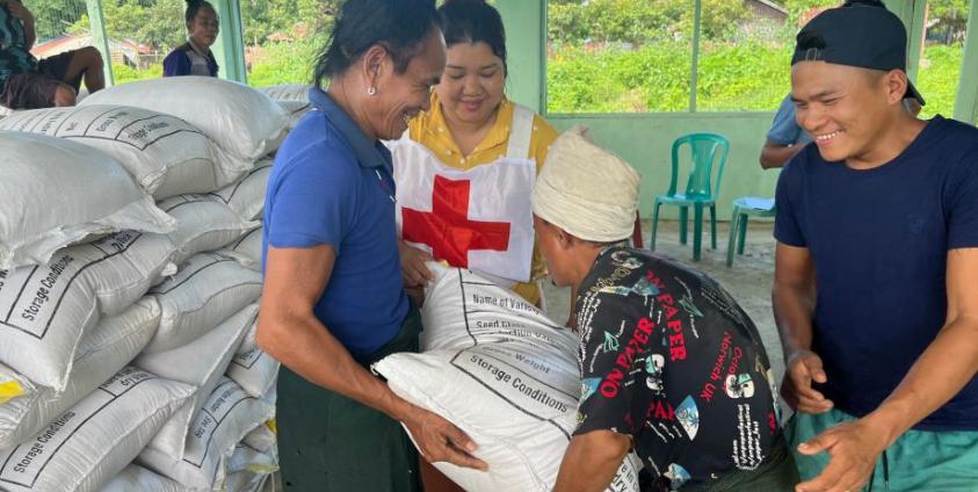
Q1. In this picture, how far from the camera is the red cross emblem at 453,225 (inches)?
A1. 85.0

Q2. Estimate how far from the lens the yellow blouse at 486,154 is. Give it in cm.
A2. 215.8

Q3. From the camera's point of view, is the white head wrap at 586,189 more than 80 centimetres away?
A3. yes

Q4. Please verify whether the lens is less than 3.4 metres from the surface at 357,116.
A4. yes

